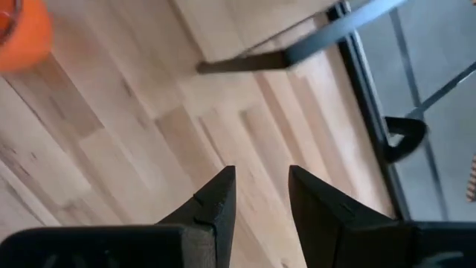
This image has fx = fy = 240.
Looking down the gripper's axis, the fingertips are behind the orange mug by 6.4 cm.
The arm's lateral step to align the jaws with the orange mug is 14.3 cm left.
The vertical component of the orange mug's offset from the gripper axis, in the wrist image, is 6.7 cm up.
